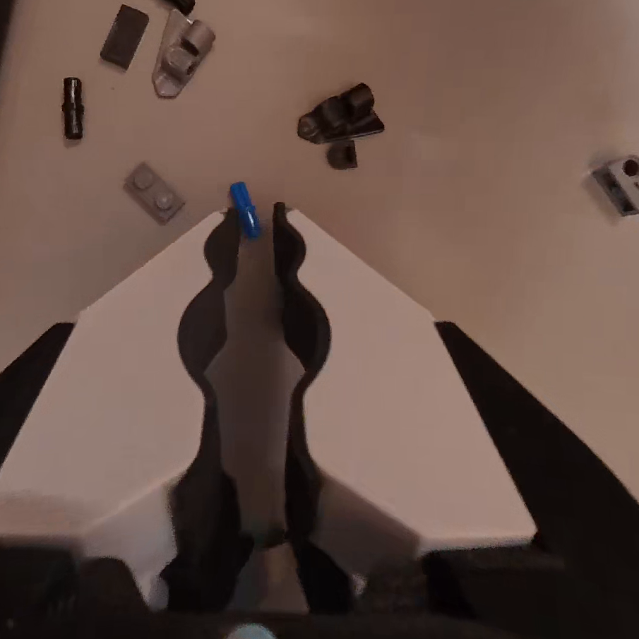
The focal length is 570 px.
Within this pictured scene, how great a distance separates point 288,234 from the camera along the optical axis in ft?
0.39

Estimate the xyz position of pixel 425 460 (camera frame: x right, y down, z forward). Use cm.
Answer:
(1.3, 1.7, 7.6)

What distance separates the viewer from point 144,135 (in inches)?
5.96

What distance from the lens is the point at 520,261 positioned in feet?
0.56

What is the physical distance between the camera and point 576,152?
0.17 meters

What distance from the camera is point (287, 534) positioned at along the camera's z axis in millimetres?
165

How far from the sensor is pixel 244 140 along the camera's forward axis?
15.6cm

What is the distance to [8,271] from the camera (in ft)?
0.48

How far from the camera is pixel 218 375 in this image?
0.16 metres

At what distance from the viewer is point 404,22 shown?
0.531 feet

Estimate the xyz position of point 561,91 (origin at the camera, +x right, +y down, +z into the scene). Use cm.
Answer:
(7.0, -6.9, 17.1)
